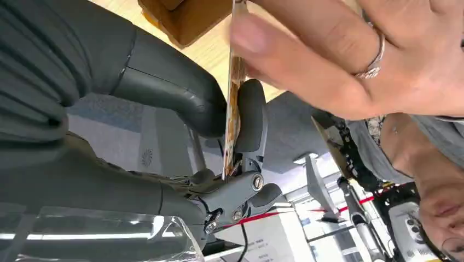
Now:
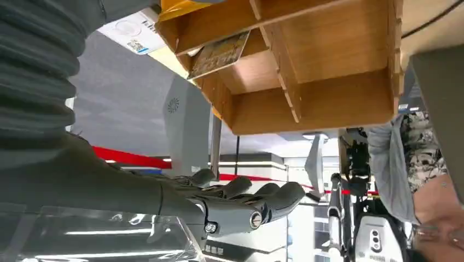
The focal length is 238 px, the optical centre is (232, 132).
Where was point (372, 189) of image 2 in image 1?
[382, 180]
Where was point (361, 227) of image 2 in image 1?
[393, 222]
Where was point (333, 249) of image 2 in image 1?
[377, 261]
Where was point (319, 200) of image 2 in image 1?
[338, 221]
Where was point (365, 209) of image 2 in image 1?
[387, 203]
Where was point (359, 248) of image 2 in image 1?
[403, 247]
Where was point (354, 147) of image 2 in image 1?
[346, 145]
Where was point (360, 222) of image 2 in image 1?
[390, 217]
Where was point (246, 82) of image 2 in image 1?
out of view
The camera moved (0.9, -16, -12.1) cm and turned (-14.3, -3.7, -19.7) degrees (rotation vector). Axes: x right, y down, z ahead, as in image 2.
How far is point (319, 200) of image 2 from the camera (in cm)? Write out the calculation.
Match in image 1: (338, 221)
Lens distortion: small
Without the rotation = (338, 221) rotated by (14.3, 3.7, 19.7) degrees = (323, 191)
Shift in y = 191 - 200 = -9 px, too small to triangulate
Depth ≈ 365.8 cm
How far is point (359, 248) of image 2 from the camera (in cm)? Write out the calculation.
Match in image 1: (403, 247)
Lens distortion: small
Without the rotation = (403, 247) rotated by (14.3, 3.7, 19.7) degrees = (370, 233)
Shift in y = 233 - 248 = -15 px
Pixels from centre = 233 - 132 = 101 px
Depth = (focal length × move down - pixels from centre × move ahead) / shift = (238 × (-16) - 101 × (-12.1)) / (-15) = (-3808 - (-1222.1)) / (-15) = -2585.9 / (-15) = 172.4 cm
